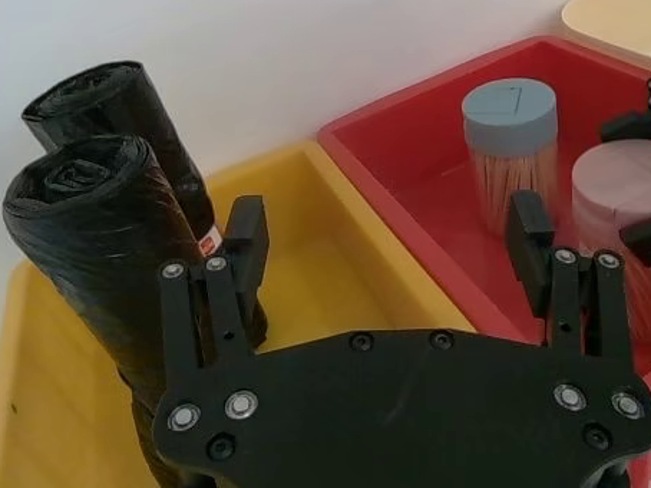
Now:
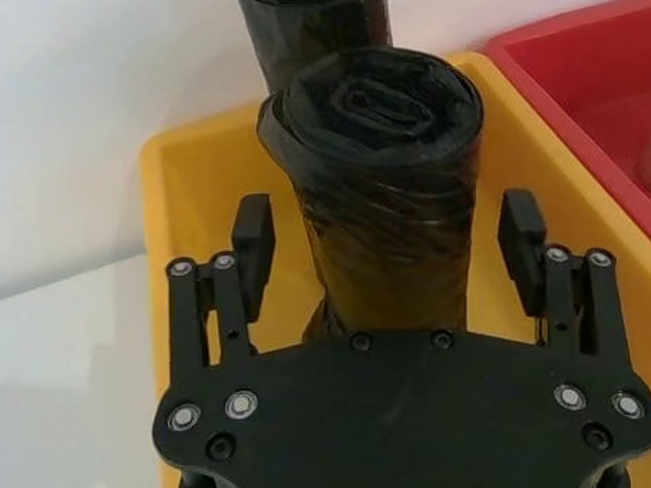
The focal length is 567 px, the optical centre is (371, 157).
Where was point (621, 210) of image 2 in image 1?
[400, 244]
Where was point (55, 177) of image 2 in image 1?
out of view
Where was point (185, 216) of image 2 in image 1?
[52, 325]
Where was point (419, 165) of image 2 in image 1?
[78, 208]
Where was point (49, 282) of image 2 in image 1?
out of view
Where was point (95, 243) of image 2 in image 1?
out of view
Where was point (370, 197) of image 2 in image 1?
[55, 240]
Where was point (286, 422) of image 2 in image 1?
on the gripper
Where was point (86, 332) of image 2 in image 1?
out of view
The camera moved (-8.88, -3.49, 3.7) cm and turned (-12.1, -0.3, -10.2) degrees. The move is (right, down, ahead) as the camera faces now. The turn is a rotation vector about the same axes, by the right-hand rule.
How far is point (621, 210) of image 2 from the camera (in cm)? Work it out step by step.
In image 1: (400, 244)
Lens distortion: small
Corrected for the turn = (400, 244) rotated by (12.1, 0.3, 10.2) degrees = (398, 128)
Shift in x = 398 - 621 = -223 px
Pixels from centre = 398 - 371 = 27 px
Depth = (focal length * move right - pixels from centre * move ahead) / shift = (567 * (-8.88) - 27 * 3.7) / (-223) = (-5034.96 - 99.9) / (-223) = -5134.86 / (-223) = 23.0 cm
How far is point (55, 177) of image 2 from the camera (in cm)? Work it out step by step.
In image 1: out of view, so can't triangulate
Depth ≈ 29.2 cm
